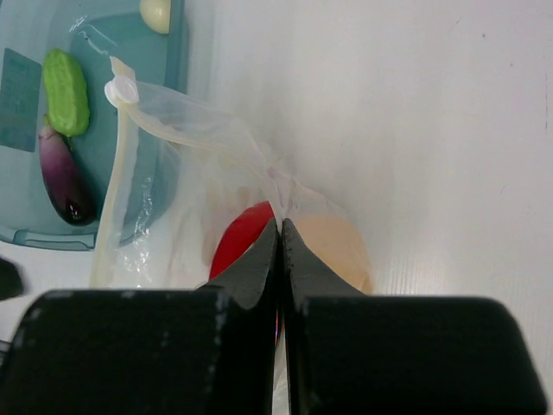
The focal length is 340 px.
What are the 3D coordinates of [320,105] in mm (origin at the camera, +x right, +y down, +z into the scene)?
(50, -130, 419)

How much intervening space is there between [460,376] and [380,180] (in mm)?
382

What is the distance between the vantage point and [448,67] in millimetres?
401

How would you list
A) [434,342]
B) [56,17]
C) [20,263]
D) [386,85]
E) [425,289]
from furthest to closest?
[56,17], [20,263], [386,85], [425,289], [434,342]

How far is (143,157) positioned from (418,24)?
0.378 metres

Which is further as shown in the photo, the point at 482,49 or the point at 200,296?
the point at 482,49

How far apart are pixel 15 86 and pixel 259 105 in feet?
1.093

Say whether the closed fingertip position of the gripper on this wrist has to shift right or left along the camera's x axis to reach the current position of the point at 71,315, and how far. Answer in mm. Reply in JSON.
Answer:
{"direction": "left", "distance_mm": 20}

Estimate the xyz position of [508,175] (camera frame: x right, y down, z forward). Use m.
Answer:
(0.255, -0.039, 0.373)

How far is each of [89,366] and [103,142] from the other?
499mm

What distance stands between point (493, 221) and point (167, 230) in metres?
0.381

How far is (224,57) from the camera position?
44.9 centimetres

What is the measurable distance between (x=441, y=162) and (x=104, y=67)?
18.49 inches

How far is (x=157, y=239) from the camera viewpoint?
422mm

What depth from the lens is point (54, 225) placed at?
448 mm

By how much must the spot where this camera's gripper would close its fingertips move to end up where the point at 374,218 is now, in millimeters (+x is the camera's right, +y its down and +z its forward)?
(110, -7, 240)

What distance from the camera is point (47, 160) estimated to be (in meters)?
0.448

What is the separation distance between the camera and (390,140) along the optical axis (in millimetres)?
399

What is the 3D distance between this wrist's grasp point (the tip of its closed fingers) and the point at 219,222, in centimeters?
27.6

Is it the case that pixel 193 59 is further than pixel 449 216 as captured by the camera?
Yes

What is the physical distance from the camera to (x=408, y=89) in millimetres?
405

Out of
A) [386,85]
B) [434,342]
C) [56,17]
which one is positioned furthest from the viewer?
[56,17]

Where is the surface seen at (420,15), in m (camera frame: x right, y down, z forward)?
(0.174, -0.240, 0.415)

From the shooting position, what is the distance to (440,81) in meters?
0.400

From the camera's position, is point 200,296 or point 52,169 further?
point 52,169

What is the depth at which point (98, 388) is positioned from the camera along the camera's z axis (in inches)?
1.16

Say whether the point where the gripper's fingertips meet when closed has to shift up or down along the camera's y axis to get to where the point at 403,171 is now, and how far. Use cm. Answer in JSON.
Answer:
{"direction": "up", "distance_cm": 6.1}
